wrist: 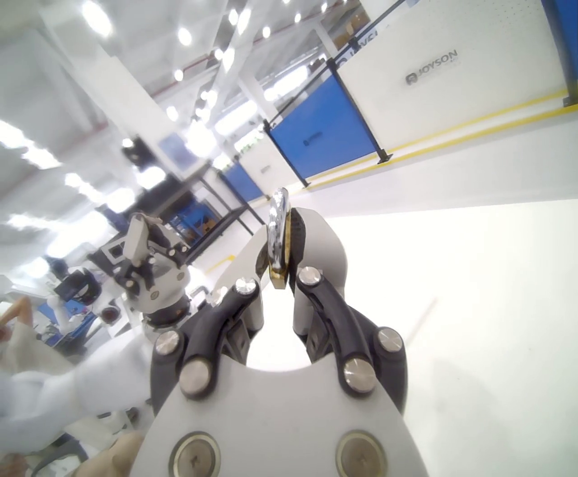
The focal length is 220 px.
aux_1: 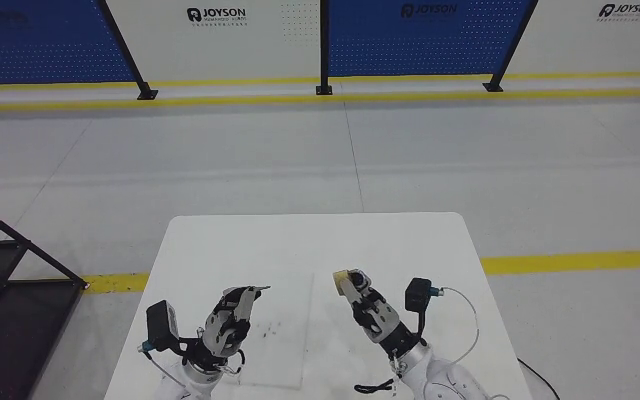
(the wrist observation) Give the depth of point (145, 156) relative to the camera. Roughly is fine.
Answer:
roughly 9ft
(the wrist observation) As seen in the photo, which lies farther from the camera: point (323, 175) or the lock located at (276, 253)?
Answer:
point (323, 175)
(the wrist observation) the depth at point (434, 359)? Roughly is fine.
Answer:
roughly 1ft
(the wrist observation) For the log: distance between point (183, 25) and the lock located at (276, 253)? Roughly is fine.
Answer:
roughly 15ft
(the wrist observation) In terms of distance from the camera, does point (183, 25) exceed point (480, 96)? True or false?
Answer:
true
